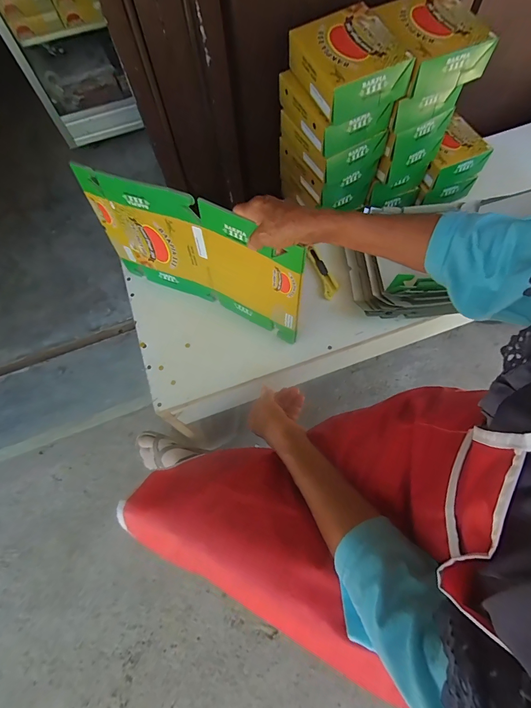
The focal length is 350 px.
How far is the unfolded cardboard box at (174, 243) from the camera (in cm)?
60.5
